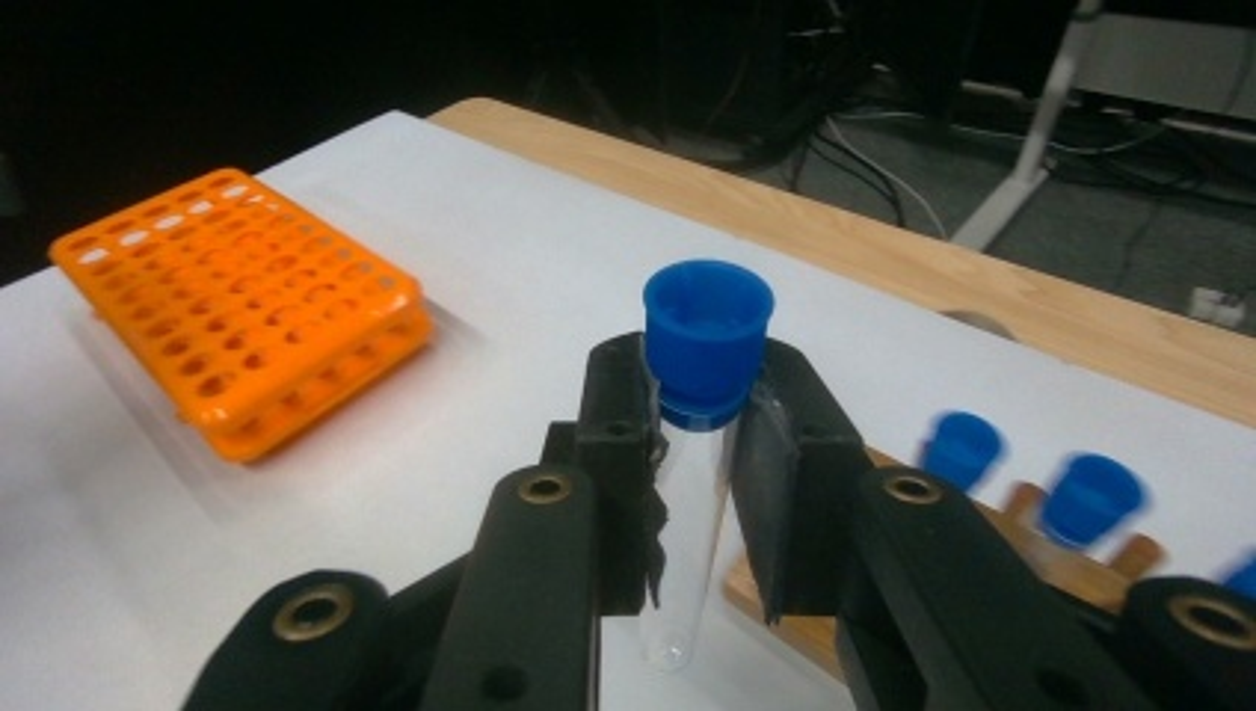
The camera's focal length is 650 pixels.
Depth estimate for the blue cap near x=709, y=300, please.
8.2 cm
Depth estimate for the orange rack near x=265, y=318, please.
33.2 cm
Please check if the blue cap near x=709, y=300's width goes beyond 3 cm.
nope
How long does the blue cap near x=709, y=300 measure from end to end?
2.2 cm
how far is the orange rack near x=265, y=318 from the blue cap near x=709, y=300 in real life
31.9 cm
